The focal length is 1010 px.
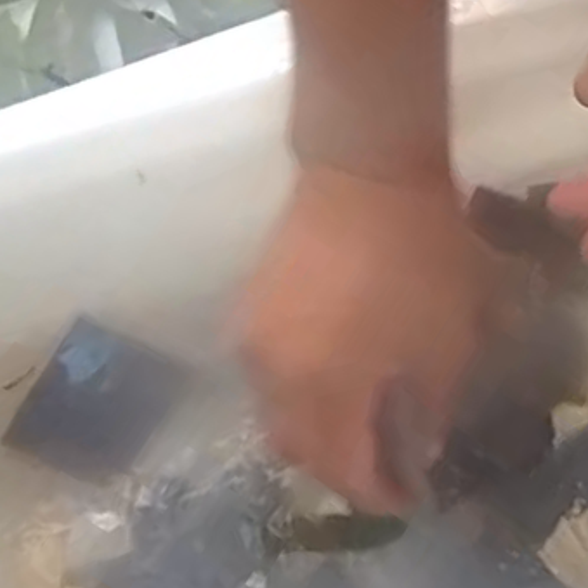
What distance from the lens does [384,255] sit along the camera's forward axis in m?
0.306

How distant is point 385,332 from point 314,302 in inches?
0.92

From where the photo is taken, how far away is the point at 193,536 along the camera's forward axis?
385mm

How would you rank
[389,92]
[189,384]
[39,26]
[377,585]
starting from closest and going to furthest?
[389,92] < [377,585] < [189,384] < [39,26]

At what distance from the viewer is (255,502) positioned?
1.258 ft

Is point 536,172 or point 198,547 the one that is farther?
point 536,172

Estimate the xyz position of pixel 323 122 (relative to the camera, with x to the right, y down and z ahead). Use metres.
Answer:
(0.009, -0.051, 0.304)

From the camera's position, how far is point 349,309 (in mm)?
301

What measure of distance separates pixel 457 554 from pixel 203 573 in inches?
3.71

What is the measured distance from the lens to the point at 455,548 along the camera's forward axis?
37.7 cm

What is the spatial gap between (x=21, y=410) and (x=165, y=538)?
0.288ft

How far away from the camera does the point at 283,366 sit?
0.299 meters

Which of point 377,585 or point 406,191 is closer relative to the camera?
point 406,191

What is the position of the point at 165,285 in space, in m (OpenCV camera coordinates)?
(-0.055, -0.003, 0.448)

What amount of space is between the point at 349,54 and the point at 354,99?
13mm

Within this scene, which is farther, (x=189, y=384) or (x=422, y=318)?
(x=189, y=384)

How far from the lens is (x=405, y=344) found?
12.13 inches

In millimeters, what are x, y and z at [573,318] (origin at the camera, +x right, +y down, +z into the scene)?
(114, 10, 404)

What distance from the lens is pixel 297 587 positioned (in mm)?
376

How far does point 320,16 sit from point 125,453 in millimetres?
202

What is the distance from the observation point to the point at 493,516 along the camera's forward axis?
0.380 m

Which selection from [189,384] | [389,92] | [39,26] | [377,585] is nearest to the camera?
[389,92]

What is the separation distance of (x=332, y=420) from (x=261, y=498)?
96 millimetres
